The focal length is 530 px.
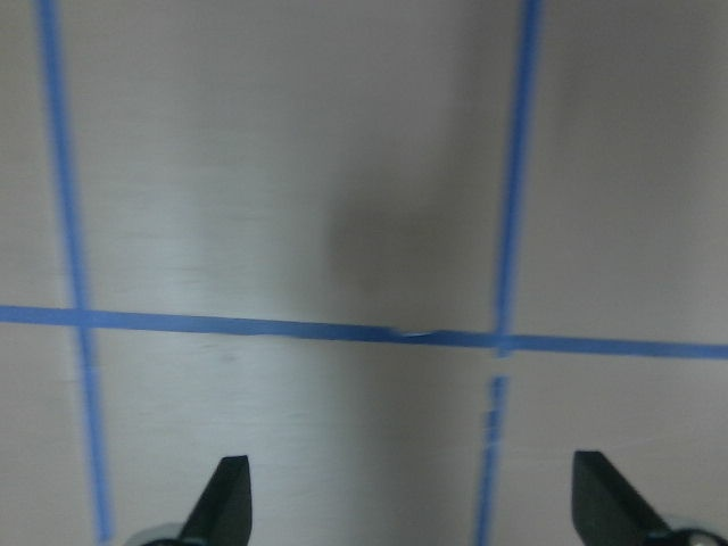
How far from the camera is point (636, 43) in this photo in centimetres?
27.7

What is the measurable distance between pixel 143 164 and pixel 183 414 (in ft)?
0.482

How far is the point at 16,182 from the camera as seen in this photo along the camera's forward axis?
0.276 meters

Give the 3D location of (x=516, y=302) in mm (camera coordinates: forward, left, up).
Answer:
(309, -88, -16)

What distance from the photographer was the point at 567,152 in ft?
0.947

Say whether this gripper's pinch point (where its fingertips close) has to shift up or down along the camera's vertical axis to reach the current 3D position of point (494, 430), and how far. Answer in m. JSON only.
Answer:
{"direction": "down", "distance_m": 0.040}

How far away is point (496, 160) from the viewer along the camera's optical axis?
0.944 ft

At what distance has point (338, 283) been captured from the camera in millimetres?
300

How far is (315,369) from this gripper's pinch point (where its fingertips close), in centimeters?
15.8

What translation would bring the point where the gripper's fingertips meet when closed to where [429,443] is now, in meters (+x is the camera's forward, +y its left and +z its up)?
(0.169, -0.026, -0.047)

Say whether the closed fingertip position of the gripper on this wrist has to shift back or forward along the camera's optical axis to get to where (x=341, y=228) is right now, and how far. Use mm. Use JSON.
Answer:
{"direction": "forward", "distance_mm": 132}

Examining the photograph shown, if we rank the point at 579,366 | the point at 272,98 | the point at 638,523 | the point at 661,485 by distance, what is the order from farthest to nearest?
1. the point at 661,485
2. the point at 579,366
3. the point at 272,98
4. the point at 638,523

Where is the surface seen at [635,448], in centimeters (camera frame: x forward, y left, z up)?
(33.8, -17.2, -11.1)

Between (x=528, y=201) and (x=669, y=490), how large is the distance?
22.0cm

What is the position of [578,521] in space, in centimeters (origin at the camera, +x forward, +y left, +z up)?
(14.1, -5.7, -6.6)

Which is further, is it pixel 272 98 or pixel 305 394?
pixel 305 394

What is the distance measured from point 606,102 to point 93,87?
268mm

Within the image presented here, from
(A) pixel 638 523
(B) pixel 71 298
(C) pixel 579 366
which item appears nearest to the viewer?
(A) pixel 638 523

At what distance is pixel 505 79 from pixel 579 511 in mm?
216

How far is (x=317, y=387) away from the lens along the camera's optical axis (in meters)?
0.315

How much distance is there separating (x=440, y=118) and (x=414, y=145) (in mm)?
19

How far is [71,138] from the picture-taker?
0.893 ft

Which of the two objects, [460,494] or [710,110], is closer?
[710,110]

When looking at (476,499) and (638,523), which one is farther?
(476,499)

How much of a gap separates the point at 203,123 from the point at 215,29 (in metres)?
0.046

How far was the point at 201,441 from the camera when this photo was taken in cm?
32.1

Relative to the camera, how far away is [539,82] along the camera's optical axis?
0.279 m
